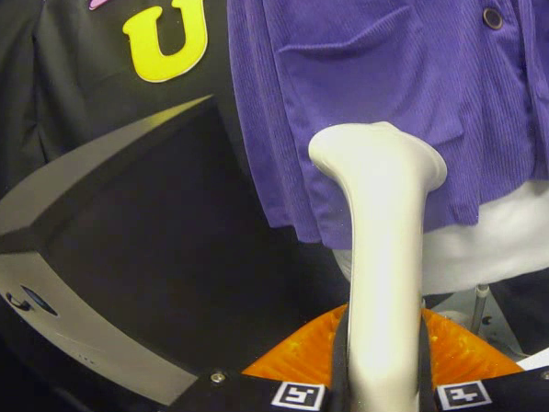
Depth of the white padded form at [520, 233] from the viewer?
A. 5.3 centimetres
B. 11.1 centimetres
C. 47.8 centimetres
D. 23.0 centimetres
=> D
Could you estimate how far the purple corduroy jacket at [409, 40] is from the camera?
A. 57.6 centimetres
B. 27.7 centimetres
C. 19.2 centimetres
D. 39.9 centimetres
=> C
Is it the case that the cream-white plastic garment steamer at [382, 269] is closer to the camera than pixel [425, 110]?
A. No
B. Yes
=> B
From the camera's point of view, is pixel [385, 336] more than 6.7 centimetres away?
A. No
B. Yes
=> B
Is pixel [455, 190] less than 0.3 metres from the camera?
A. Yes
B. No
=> A
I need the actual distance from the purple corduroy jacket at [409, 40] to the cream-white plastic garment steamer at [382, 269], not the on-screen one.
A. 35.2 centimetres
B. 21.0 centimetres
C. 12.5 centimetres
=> B
